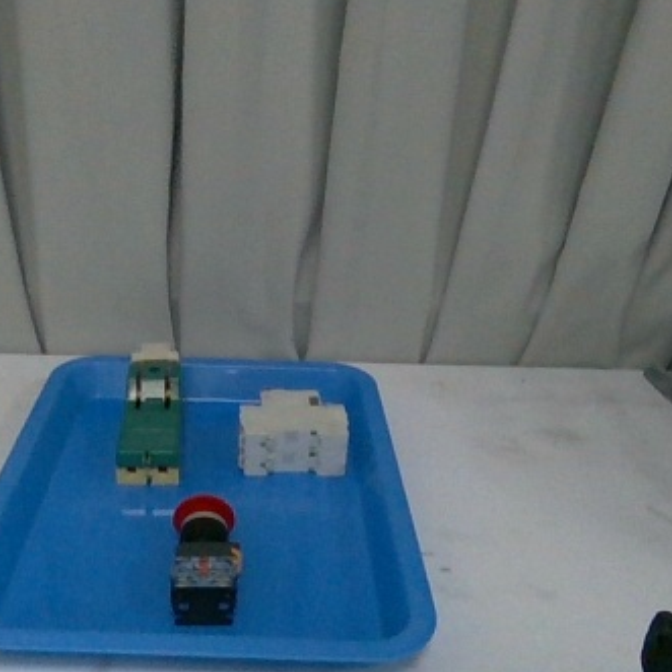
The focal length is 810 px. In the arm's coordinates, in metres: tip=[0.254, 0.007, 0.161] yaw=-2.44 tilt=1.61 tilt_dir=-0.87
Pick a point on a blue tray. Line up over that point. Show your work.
Blue tray: at (65, 603)
Where the gripper would land: below the image
Error right in the image ~ -0.097 m
Error up in the image ~ 0.294 m
Image right, in the arm's axes = (cos(yaw), sin(yaw)) = (cos(-2.44), sin(-2.44)) = (-0.764, -0.645)
Image up, in the arm's axes = (-sin(yaw), cos(yaw)) = (0.645, -0.764)
Move = error right * image right + error up * image up = -0.097 * (-0.764, -0.645) + 0.294 * (0.645, -0.764) = (0.264, -0.162) m
Goal = tip + move = (0.254, 0.007) + (0.264, -0.162) = (0.518, -0.155) m
Distance to move = sqrt(0.264**2 + (-0.162)**2) = 0.310 m
Already lined up (within 0.02 m)? 0.310 >= 0.02, so no
